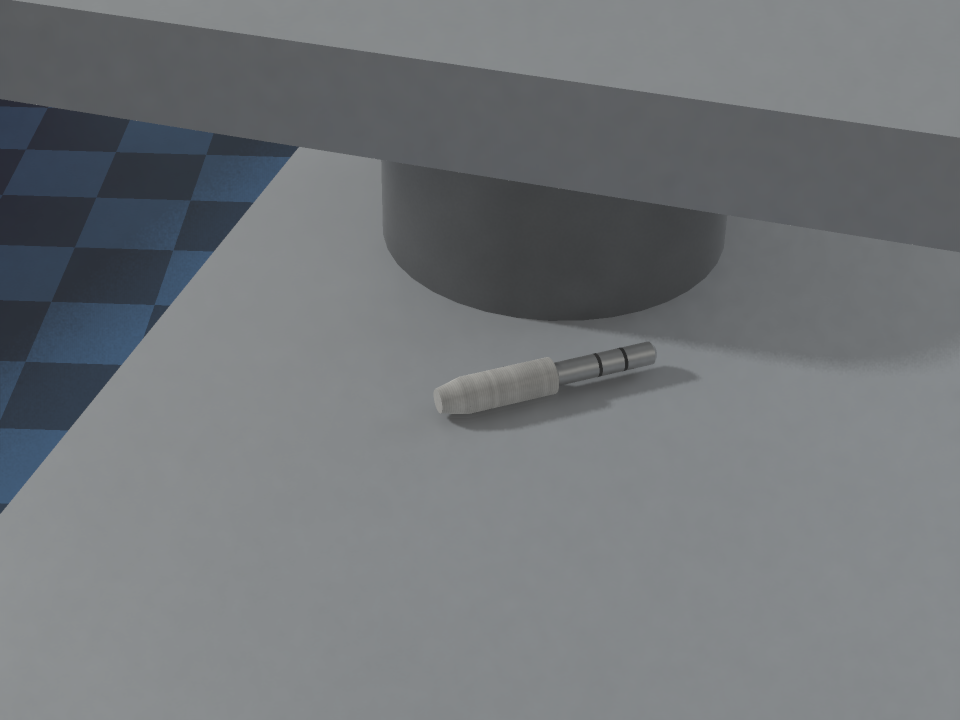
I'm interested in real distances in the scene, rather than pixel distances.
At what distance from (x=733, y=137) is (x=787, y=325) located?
29.1cm

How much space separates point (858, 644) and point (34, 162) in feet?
1.108

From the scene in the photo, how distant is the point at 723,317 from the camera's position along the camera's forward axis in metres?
0.496

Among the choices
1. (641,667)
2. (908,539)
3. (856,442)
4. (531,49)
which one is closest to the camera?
(531,49)

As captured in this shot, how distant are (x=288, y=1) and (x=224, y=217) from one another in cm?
34.3

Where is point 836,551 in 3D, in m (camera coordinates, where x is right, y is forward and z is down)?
(0.084, 0.415, 0.045)

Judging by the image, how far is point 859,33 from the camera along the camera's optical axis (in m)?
0.222

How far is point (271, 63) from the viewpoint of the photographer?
0.725 ft

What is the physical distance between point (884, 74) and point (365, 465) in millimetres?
248

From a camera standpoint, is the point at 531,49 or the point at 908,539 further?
the point at 908,539

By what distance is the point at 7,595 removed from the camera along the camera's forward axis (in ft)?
1.310

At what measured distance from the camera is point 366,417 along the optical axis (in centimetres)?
45.6

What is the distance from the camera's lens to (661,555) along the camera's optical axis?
1.356 ft

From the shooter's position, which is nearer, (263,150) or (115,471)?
(115,471)

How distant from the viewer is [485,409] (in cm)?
45.6

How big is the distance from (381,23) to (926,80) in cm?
6.8

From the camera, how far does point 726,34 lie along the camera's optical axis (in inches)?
8.71

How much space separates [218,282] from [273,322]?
27 millimetres

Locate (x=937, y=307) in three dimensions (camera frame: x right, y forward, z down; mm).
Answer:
(131, 501, -15)

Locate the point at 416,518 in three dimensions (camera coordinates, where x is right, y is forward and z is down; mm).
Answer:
(-15, 423, 38)

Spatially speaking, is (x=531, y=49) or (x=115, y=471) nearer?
(x=531, y=49)

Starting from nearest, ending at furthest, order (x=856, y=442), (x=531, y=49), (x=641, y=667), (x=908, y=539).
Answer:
1. (x=531, y=49)
2. (x=641, y=667)
3. (x=908, y=539)
4. (x=856, y=442)

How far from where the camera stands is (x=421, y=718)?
0.370 m
